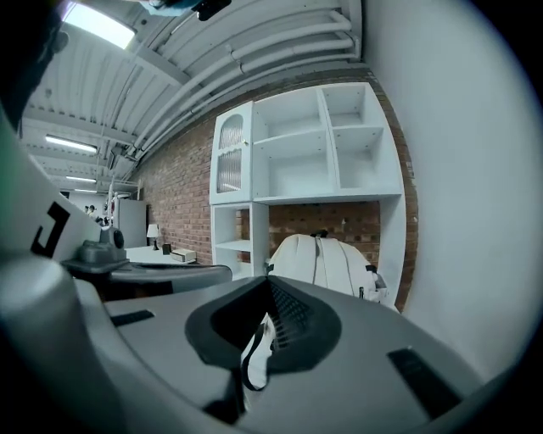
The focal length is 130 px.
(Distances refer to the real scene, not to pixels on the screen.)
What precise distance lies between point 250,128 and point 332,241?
0.711 m

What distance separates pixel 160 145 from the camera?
5.960ft

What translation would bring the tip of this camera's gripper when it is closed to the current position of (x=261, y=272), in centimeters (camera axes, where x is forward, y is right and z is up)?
(61.3, -4.3, -28.8)

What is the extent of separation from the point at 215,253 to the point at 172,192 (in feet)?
4.455

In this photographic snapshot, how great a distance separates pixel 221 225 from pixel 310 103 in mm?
979

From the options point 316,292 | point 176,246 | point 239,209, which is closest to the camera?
point 316,292

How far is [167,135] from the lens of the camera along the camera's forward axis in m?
1.615

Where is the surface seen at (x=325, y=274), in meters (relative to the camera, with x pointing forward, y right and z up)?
(0.350, 0.167, -0.180)

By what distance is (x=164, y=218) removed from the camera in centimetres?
156.3

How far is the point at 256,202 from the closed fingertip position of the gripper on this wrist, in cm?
57.7

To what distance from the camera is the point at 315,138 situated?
58.8 cm

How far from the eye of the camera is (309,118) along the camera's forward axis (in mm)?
774

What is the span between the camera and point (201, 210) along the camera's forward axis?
123.7cm

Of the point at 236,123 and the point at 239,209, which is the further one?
the point at 239,209

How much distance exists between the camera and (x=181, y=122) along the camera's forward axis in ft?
4.551

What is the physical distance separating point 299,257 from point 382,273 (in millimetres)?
583

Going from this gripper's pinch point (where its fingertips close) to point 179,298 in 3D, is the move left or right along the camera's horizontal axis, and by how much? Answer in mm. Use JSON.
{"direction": "left", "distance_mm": 46}

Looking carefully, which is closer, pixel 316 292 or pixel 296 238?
pixel 316 292

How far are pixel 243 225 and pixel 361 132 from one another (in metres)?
0.970

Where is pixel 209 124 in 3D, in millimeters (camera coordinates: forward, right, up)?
(1280, -740, 1102)

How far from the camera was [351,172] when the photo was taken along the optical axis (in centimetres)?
67.8

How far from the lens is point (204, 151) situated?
4.150 feet

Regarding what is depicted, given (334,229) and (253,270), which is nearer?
(253,270)

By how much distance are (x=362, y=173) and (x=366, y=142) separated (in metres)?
0.179

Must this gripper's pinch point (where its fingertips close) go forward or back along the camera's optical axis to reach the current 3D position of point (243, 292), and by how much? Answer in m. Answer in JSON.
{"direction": "back", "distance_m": 0.029}

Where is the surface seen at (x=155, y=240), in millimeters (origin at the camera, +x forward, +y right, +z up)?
(1431, -1605, -358)

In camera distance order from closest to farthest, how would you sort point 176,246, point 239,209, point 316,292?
1. point 316,292
2. point 239,209
3. point 176,246
